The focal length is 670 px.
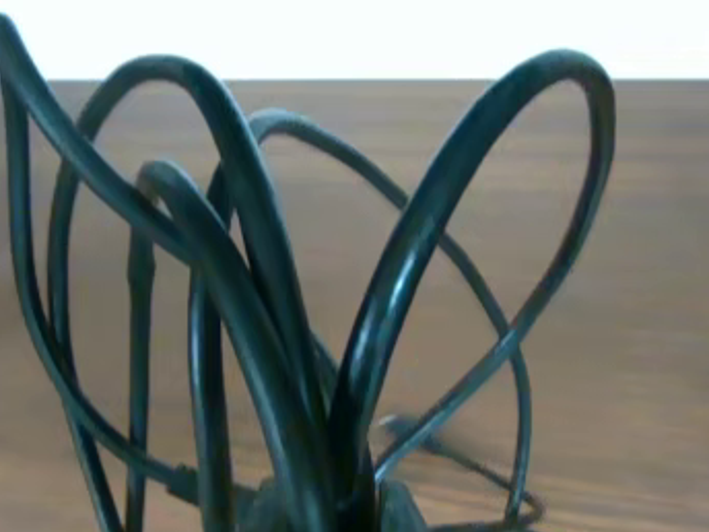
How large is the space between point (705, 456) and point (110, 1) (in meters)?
0.647

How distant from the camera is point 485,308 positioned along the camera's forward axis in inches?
19.04

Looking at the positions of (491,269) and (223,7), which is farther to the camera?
(223,7)

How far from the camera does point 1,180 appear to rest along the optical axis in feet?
2.138

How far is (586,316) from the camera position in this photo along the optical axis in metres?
0.470

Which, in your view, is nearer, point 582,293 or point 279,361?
point 279,361

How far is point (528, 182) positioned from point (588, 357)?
0.170m

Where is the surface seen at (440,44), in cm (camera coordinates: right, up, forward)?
(8.2, 21.2, 63.9)

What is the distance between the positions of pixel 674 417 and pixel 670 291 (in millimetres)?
99

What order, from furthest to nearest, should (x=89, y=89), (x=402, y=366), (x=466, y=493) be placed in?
(x=89, y=89)
(x=402, y=366)
(x=466, y=493)

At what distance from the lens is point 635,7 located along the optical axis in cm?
57.7

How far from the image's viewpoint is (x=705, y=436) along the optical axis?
1.336ft

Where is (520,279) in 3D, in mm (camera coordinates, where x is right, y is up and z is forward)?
(123, -10, 498)

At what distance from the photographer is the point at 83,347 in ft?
1.670

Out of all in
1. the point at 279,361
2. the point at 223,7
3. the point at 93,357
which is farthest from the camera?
the point at 223,7

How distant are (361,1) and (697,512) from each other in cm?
49.0

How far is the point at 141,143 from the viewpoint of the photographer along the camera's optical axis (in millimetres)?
658

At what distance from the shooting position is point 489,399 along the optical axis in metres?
0.441

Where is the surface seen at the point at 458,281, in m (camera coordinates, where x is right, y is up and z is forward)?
(0.078, -0.012, 0.505)

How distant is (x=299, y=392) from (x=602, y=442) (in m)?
0.381

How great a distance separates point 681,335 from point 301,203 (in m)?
0.311

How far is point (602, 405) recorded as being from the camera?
428 millimetres

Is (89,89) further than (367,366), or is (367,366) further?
(89,89)
